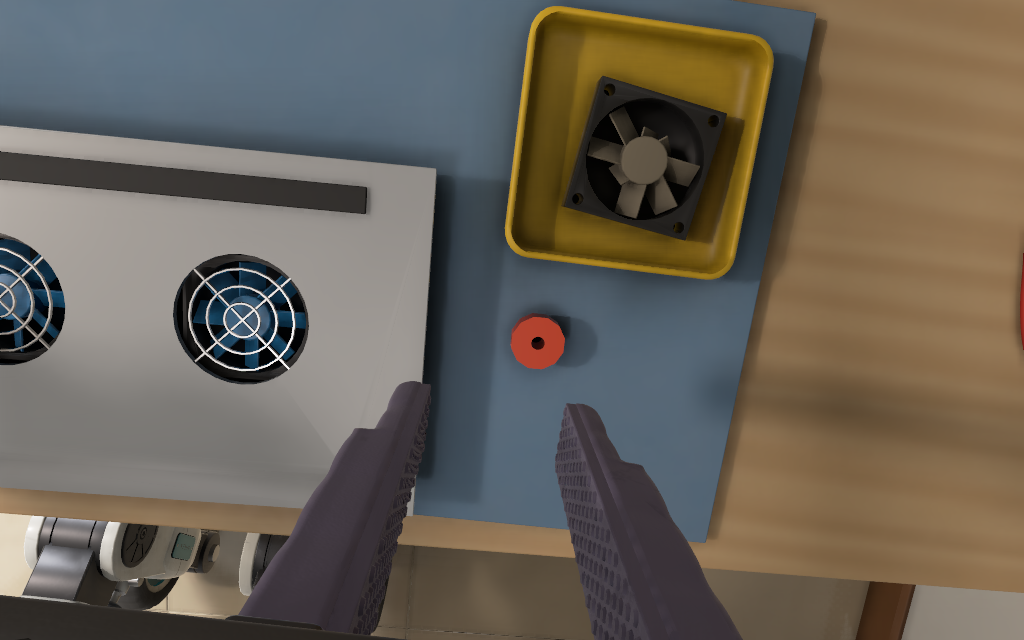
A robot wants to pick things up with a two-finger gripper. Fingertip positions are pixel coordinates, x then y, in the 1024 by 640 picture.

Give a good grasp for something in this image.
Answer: [[492, 351], [581, 323]]

